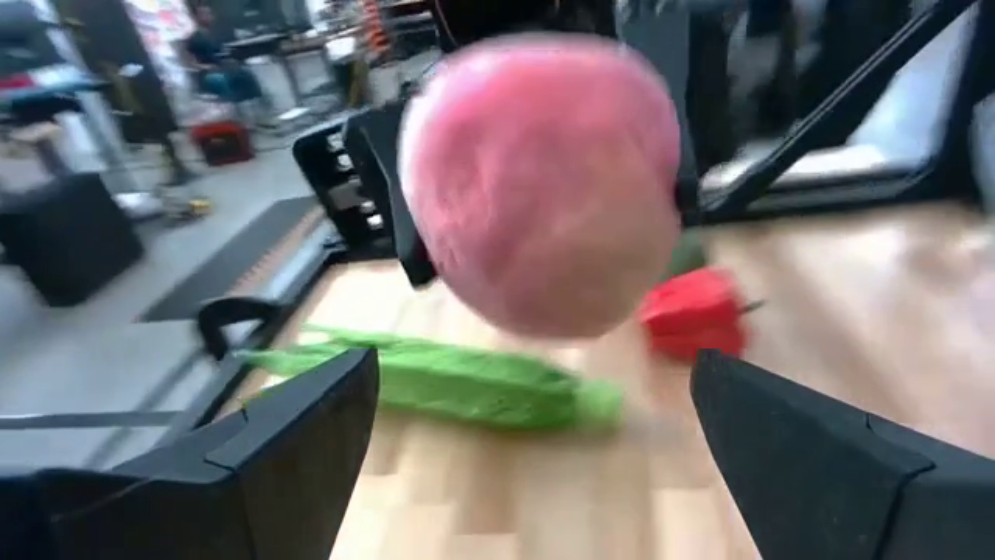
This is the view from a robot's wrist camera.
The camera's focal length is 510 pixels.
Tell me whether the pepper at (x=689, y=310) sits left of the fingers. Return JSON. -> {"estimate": false}
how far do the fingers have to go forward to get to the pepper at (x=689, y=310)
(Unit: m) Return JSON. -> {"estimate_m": 0.252}
